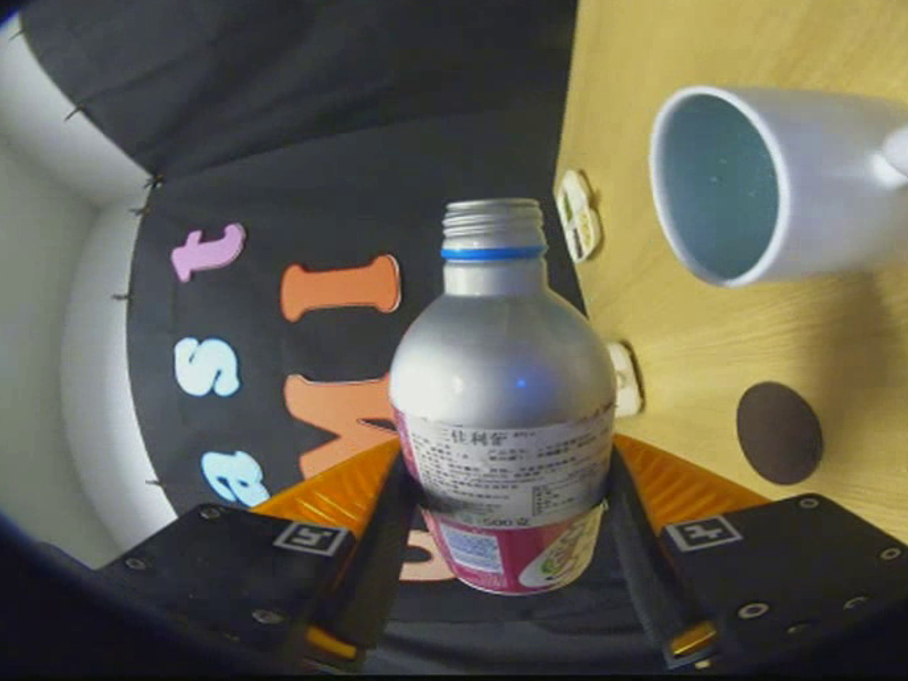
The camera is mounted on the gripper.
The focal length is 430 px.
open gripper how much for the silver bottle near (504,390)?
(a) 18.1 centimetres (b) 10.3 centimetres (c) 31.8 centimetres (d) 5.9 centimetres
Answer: d
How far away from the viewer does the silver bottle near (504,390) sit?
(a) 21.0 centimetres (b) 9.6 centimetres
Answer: b
